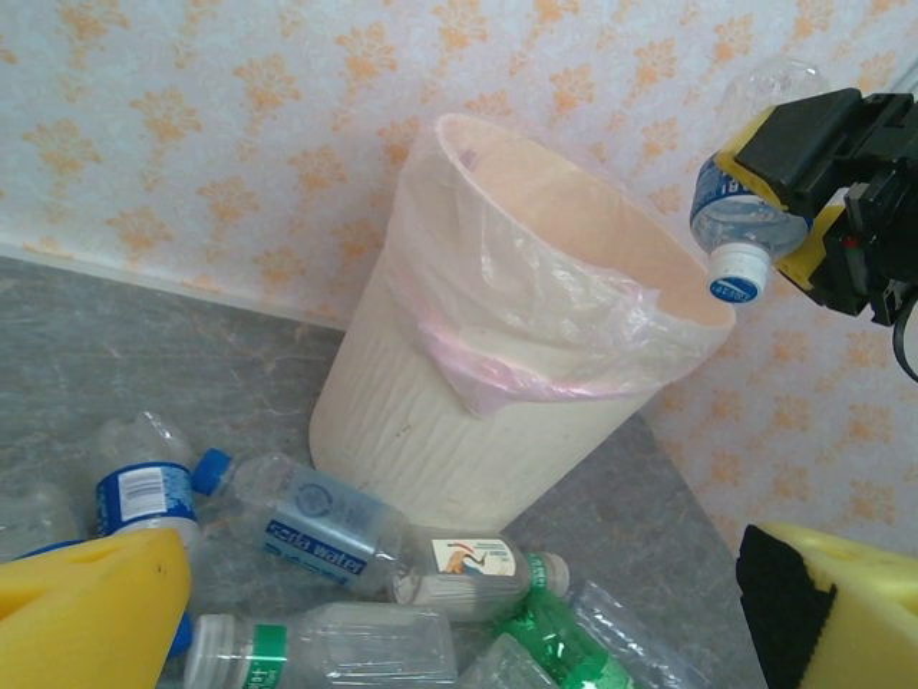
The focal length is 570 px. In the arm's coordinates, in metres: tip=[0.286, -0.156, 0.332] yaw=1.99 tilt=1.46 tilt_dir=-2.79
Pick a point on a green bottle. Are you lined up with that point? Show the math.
Green bottle: pixel (547, 630)
Going straight down, the gripper lands: below the picture
Gap right in the picture ≈ 0.230 m
Gap up in the picture ≈ 0.181 m
Picture right, in the arm's axes = (cos(yaw), sin(yaw)) = (cos(1.99), sin(1.99)) = (-0.407, 0.913)
Picture up, in the arm's axes = (-sin(yaw), cos(yaw)) = (-0.913, -0.407)
Move = gap right × picture right + gap up × picture up = 0.230 × (-0.407, 0.913) + 0.181 × (-0.913, -0.407) = (-0.259, 0.136) m
Goal = tip + move = (0.286, -0.156) + (-0.259, 0.136) = (0.027, -0.020) m
Length of the move = √((-0.259)² + 0.136²) = 0.293 m
Lined up (within 0.02 m)? 0.293 ≥ 0.02, so no
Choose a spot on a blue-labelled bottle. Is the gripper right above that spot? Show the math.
Blue-labelled bottle: pixel (278, 505)
Going straight down, the gripper lands: below the picture
Gap right in the picture ≈ 0.005 m
Gap up in the picture ≈ 0.206 m
Picture right, in the arm's axes = (cos(yaw), sin(yaw)) = (cos(1.99), sin(1.99)) = (-0.407, 0.913)
Picture up, in the arm's axes = (-sin(yaw), cos(yaw)) = (-0.913, -0.407)
Move = gap right × picture right + gap up × picture up = 0.005 × (-0.407, 0.913) + 0.206 × (-0.913, -0.407) = (-0.190, -0.079) m
Goal = tip + move = (0.286, -0.156) + (-0.190, -0.079) = (0.096, -0.235) m
Length of the move = √((-0.190)² + (-0.079)²) = 0.206 m
Lined up (within 0.02 m)? 0.206 ≥ 0.02, so no
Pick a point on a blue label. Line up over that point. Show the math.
Blue label: pixel (151, 488)
Going straight down, the gripper lands: below the picture
Gap right in the picture ≈ -0.073 m
Gap up in the picture ≈ 0.185 m
Picture right, in the arm's axes = (cos(yaw), sin(yaw)) = (cos(1.99), sin(1.99)) = (-0.407, 0.913)
Picture up, in the arm's axes = (-sin(yaw), cos(yaw)) = (-0.913, -0.407)
Move = gap right × picture right + gap up × picture up = -0.073 × (-0.407, 0.913) + 0.185 × (-0.913, -0.407) = (-0.139, -0.142) m
Goal = tip + move = (0.286, -0.156) + (-0.139, -0.142) = (0.147, -0.298) m
Length of the move = √((-0.139)² + (-0.142)²) = 0.199 m
Lined up already (within 0.02 m)? 0.199 ≥ 0.02, so no
